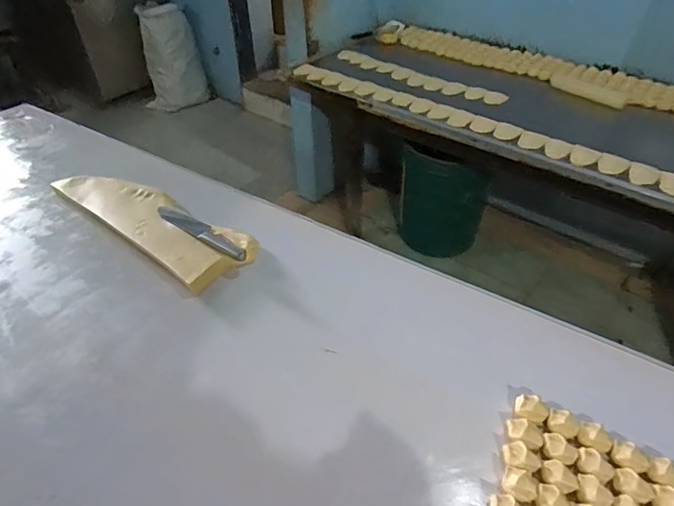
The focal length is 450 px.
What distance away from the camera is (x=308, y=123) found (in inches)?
90.55

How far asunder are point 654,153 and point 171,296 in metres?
1.71

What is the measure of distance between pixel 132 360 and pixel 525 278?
1827 millimetres

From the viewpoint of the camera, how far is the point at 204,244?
3.200ft

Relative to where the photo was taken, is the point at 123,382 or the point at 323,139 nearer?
the point at 123,382

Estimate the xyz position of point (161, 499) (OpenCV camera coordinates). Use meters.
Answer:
(-0.264, 0.371, 0.680)

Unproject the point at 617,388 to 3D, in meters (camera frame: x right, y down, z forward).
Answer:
(0.523, 0.253, 0.845)

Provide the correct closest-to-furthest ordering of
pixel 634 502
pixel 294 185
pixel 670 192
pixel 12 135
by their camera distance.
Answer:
pixel 634 502
pixel 670 192
pixel 12 135
pixel 294 185

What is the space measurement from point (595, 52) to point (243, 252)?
5.750 feet

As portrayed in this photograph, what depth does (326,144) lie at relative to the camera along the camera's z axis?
7.891 feet

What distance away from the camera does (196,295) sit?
2.977ft

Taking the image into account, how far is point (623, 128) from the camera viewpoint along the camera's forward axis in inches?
65.86

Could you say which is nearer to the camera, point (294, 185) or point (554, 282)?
point (554, 282)

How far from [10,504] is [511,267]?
2.02 metres

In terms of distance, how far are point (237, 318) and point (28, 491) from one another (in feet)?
1.29

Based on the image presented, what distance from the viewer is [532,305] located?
6.817 ft

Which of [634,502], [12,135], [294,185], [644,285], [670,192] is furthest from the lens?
[294,185]

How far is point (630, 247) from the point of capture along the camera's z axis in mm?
1970

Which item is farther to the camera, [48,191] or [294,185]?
[294,185]

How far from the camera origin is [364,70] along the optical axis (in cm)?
190.4

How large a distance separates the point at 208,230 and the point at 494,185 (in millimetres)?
1532

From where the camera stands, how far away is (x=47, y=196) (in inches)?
48.64

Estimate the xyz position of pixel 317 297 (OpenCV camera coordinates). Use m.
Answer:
(-0.040, 0.090, 0.912)
